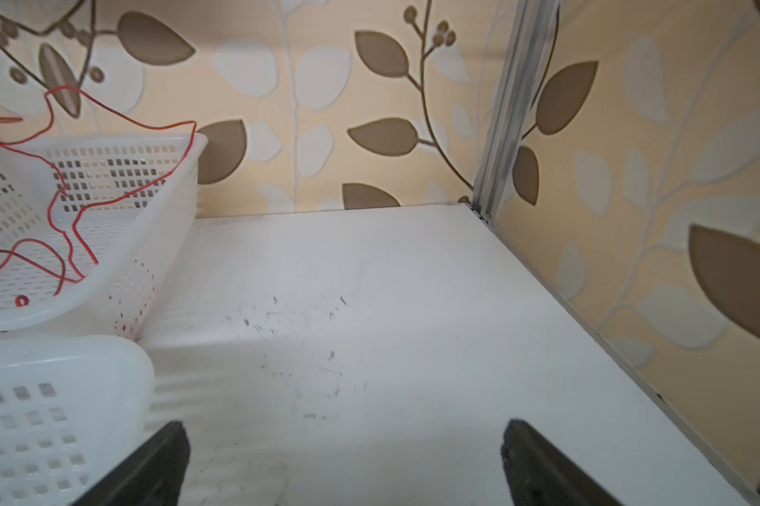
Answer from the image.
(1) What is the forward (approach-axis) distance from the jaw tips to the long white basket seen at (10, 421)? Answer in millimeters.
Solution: 40 millimeters
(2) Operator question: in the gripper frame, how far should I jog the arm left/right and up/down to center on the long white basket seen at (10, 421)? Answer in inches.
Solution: 6.1 inches to the left, 1.7 inches down
